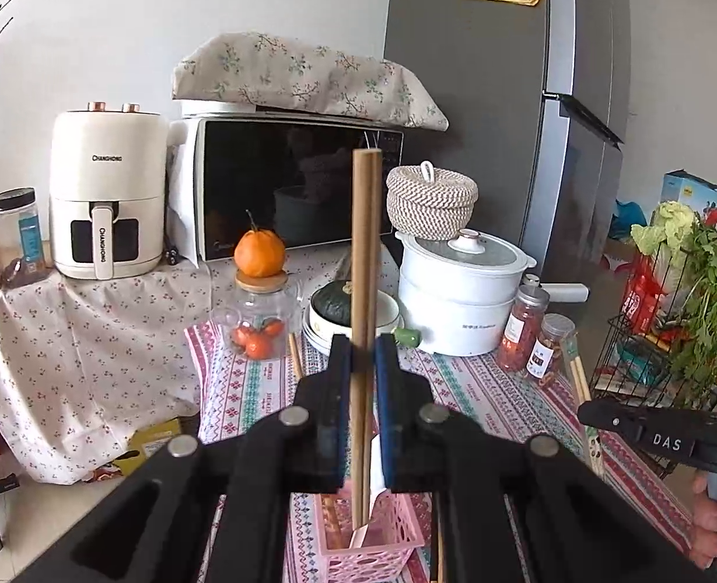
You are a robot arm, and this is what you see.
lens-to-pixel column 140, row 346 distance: 58.6 centimetres.
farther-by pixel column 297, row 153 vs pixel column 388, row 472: 53.2 centimetres.
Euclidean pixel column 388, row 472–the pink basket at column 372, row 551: 20.0 centimetres.
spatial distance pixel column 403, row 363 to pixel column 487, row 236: 31.1 centimetres.
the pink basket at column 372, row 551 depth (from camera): 20.7 centimetres.
